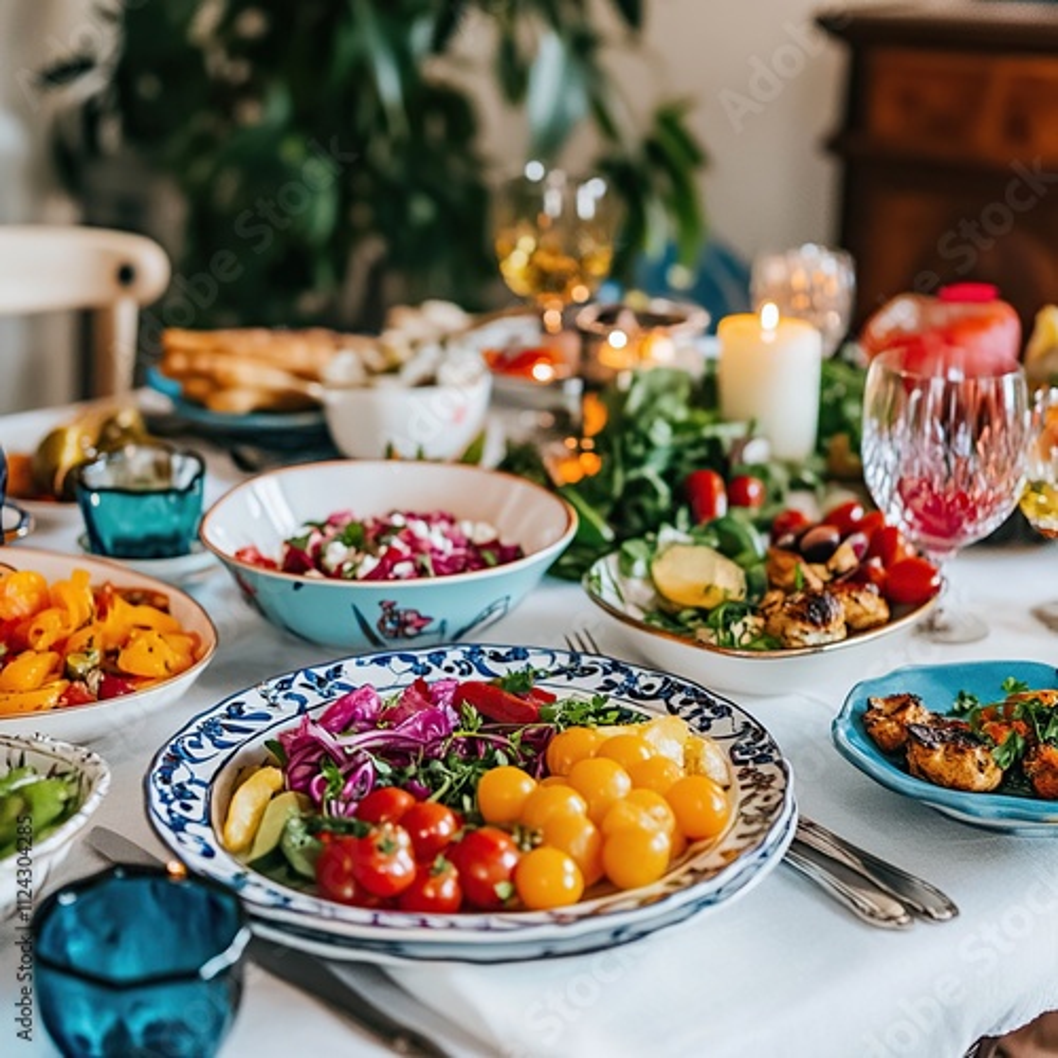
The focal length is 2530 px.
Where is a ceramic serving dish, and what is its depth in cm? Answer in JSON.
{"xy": [470, 938], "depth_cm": 94.3}
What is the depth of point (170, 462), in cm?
144.9
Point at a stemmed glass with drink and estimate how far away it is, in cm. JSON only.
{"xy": [944, 455], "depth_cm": 129.0}
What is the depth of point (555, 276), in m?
1.779
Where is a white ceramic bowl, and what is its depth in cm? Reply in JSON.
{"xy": [386, 599], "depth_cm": 123.4}
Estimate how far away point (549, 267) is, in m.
1.774
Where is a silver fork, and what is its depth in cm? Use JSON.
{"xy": [815, 858], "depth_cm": 105.4}
